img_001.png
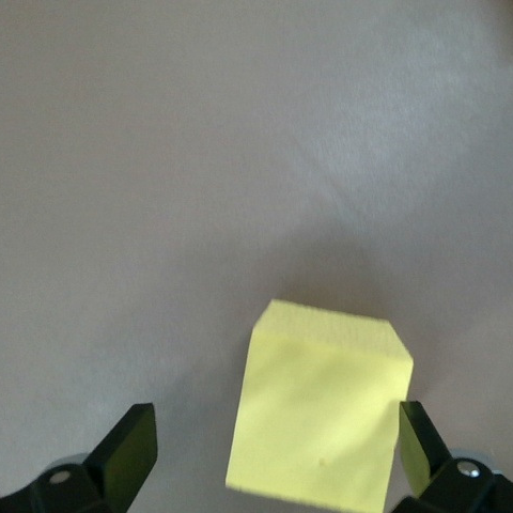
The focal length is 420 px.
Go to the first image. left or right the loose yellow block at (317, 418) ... right
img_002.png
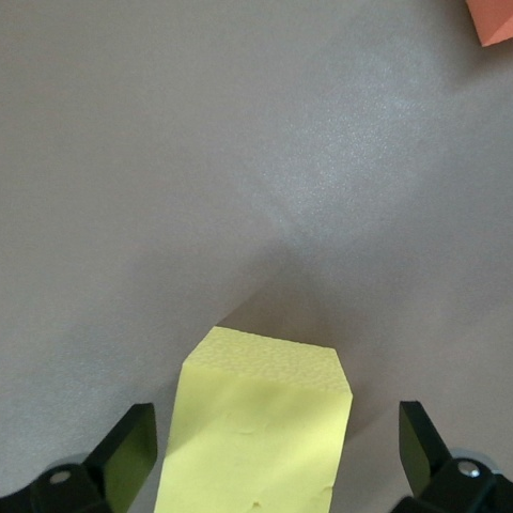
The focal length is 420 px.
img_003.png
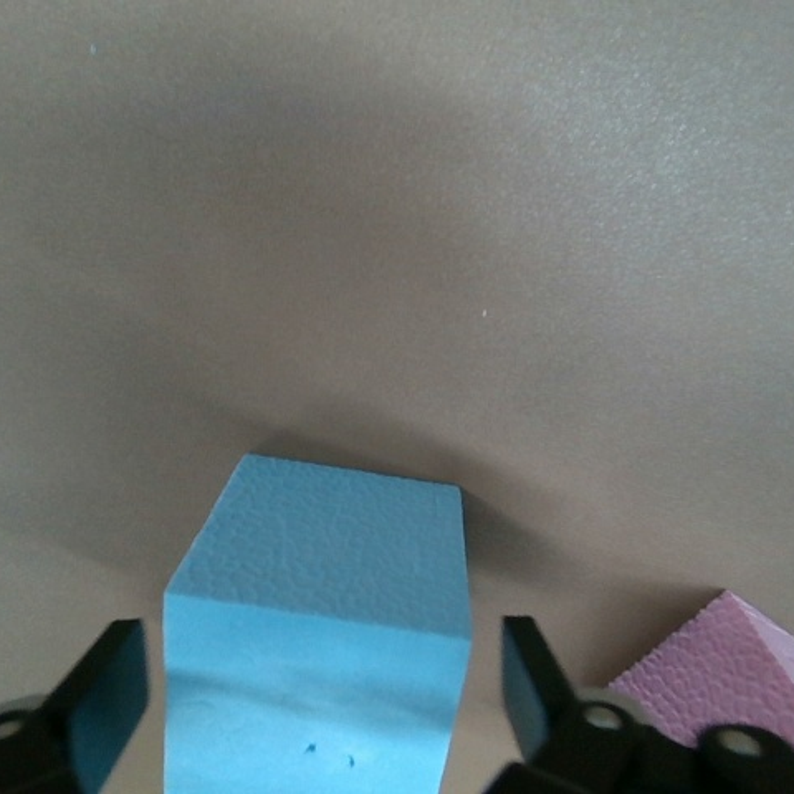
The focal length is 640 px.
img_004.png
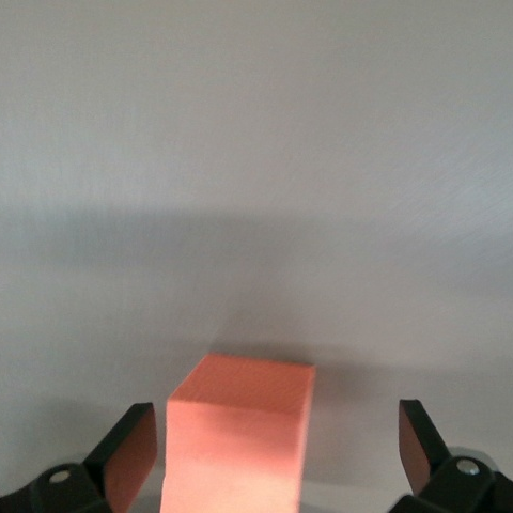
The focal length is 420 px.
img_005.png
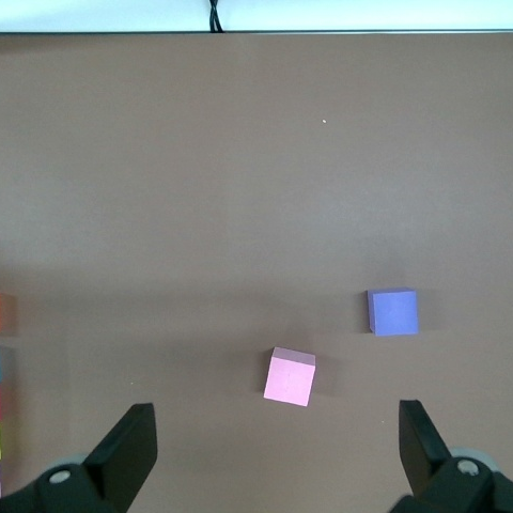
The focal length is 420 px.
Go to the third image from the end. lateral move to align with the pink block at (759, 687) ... right 10.2 centimetres
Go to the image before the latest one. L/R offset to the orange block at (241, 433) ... left 1.5 centimetres
